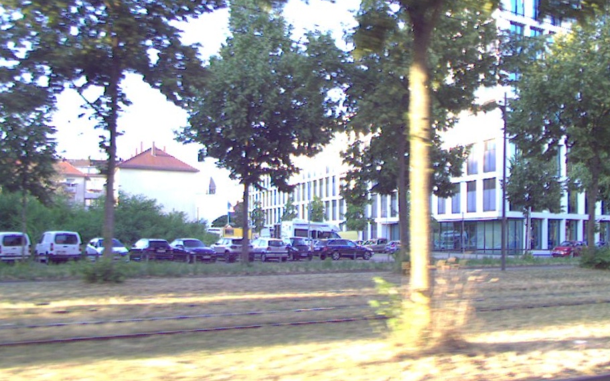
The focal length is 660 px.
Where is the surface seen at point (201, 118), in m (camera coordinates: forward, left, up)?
(29.16, 4.65, 3.07)

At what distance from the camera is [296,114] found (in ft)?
97.6

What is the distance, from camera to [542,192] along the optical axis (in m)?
41.5

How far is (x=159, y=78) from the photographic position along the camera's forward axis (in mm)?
16088

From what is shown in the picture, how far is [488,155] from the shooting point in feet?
202

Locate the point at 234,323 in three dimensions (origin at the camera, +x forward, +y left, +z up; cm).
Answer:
(932, 103, -183)

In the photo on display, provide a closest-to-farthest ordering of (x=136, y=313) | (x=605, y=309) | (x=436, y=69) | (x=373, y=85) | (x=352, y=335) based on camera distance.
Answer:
(x=436, y=69) < (x=352, y=335) < (x=136, y=313) < (x=605, y=309) < (x=373, y=85)

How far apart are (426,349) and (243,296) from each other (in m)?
6.66

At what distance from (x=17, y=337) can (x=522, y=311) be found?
26.2ft

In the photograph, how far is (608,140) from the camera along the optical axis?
29.5 metres

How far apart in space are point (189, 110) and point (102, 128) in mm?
12336

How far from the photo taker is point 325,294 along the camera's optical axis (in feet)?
44.7

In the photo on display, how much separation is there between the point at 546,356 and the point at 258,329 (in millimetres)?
3633

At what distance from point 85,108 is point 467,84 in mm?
12669

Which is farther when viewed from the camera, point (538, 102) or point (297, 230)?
point (297, 230)

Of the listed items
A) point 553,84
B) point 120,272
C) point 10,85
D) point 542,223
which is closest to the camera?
point 10,85

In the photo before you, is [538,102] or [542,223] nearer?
[538,102]

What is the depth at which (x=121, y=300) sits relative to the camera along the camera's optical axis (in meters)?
12.1

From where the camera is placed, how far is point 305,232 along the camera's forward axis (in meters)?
47.4

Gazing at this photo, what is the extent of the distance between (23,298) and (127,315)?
389 cm

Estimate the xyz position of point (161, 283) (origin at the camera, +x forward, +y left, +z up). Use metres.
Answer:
(15.41, 3.42, -2.12)

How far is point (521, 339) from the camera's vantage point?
7718 millimetres
